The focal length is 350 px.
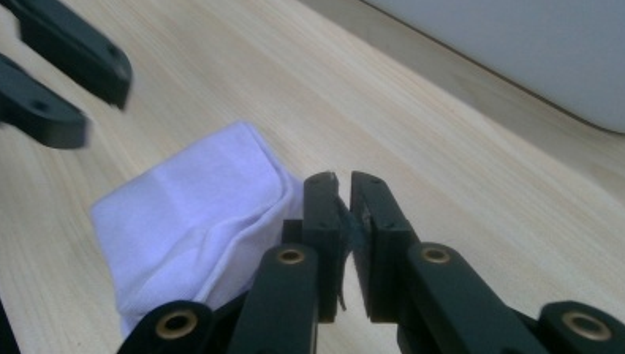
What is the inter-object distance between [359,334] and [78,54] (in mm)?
149

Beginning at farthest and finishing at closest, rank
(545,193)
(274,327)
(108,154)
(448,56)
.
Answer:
(448,56), (108,154), (545,193), (274,327)

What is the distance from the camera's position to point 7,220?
17.9 centimetres

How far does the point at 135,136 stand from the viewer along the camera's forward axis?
0.201 metres

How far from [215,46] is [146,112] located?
0.067 meters

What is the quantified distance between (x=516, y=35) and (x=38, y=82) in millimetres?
206

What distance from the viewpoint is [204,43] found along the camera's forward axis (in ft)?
0.780

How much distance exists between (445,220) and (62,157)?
21.3 centimetres

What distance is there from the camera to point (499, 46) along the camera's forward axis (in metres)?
0.186

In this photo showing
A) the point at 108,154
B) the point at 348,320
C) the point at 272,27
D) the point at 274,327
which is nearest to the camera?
the point at 274,327

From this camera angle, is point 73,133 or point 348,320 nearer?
point 73,133

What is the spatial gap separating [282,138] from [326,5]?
0.121 m

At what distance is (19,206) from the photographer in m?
0.182

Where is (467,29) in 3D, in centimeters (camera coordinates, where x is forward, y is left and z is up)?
(19.3, -8.7, 8.3)

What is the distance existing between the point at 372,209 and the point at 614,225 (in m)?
0.151

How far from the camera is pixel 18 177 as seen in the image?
192 mm

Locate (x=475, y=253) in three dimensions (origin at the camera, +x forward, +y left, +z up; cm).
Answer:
(15.5, -7.3, -3.4)

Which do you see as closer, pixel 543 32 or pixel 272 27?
pixel 543 32

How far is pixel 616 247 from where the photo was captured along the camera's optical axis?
15.2 cm

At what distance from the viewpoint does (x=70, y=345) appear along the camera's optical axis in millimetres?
146

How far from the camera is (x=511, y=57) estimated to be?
0.607ft

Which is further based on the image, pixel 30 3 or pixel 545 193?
pixel 545 193

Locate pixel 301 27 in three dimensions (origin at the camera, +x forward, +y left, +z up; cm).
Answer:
(23.9, 0.8, 10.4)
